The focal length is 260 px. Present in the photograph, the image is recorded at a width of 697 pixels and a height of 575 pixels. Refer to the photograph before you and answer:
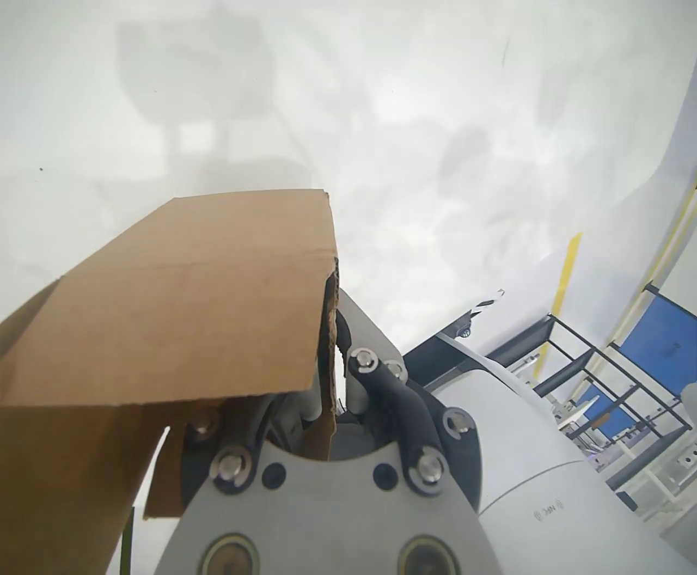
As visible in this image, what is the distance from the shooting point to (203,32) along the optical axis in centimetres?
11.3

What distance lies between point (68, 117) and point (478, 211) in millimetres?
311

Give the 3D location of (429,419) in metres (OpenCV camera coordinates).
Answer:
(0.027, 0.036, 0.072)

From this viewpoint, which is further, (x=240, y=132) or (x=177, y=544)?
(x=240, y=132)

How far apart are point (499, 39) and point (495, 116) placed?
0.169 feet

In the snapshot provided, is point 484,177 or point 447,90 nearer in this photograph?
point 447,90

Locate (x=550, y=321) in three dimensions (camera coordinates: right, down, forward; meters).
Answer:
(1.817, 0.244, 2.101)

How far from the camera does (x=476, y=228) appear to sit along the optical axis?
0.899 feet

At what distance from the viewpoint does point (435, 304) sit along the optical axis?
0.336 metres

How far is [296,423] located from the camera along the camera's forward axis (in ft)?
0.288

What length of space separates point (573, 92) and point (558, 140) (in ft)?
0.139

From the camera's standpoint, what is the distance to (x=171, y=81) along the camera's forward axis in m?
0.120

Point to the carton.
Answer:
(179, 326)

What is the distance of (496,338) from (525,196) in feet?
6.962

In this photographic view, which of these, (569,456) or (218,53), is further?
(569,456)

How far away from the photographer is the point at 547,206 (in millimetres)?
298

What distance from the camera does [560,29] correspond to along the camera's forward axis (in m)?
0.171

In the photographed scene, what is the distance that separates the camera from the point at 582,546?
26.0 centimetres
